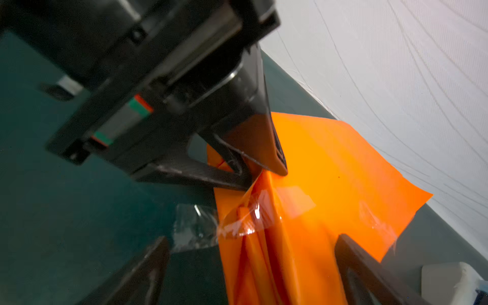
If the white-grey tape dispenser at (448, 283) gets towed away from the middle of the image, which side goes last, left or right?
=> left
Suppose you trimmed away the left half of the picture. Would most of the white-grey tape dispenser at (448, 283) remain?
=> yes
